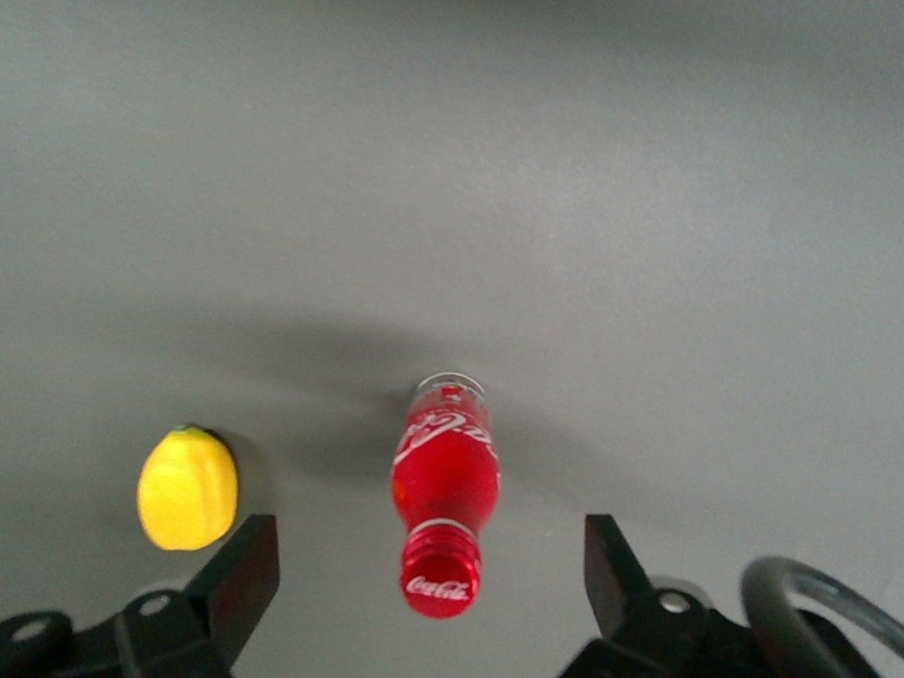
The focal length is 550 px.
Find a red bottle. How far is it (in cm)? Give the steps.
Location: (447, 462)
Edges: (393, 495), (497, 495)
Size in pixels = 497 - 393 = 104 px
Physical size ≈ 4.3 cm
Distance from the camera = focal length · physical size / size in pixels = 550 · 4.3 / 104 = 22.7 cm
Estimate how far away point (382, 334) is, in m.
0.338
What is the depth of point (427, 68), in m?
0.308
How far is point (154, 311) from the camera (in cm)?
33.4
